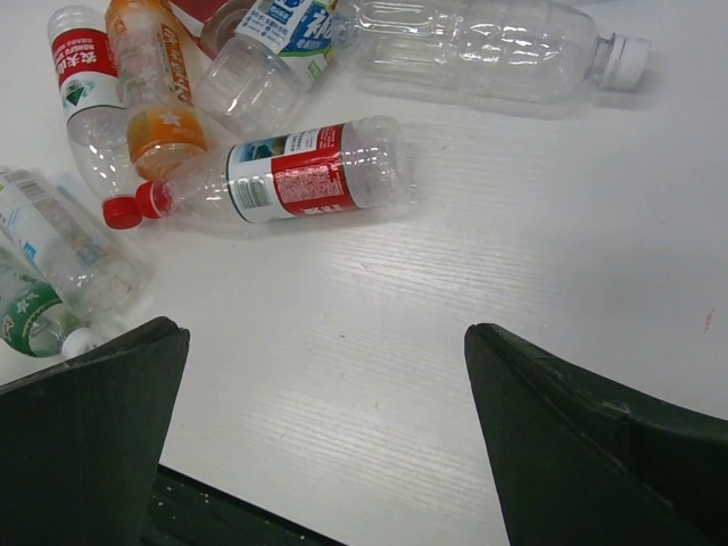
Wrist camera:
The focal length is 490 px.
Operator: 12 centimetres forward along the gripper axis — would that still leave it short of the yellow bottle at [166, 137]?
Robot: yes
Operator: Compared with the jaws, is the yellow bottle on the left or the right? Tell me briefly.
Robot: Confirmed: left.
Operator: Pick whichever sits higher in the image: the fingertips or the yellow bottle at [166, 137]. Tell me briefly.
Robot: In the image, the yellow bottle at [166, 137] appears higher than the fingertips.
